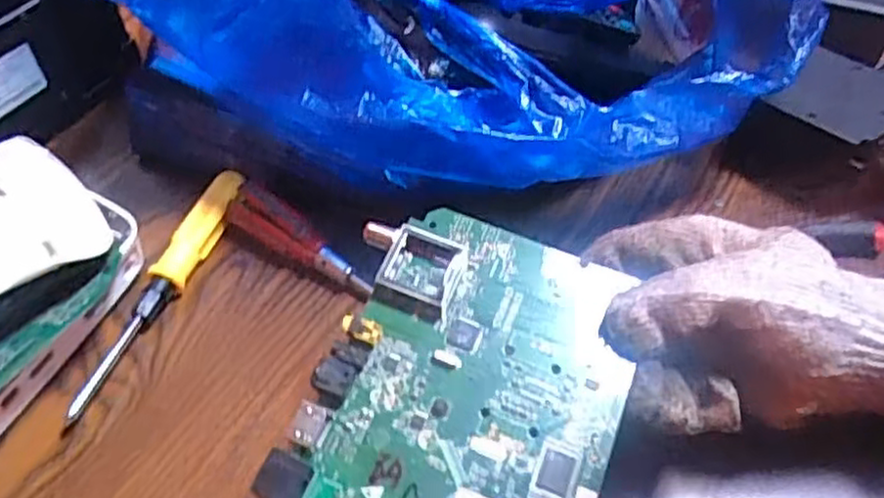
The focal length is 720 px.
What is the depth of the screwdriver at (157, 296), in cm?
37.8
